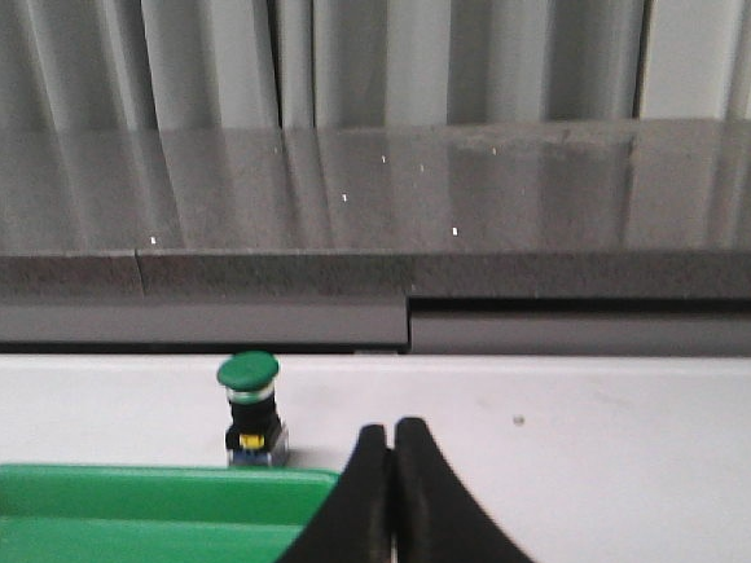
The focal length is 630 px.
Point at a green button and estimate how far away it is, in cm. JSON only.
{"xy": [249, 372], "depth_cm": 38.9}
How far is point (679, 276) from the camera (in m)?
0.491
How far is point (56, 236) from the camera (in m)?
0.580
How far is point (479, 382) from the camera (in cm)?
50.9
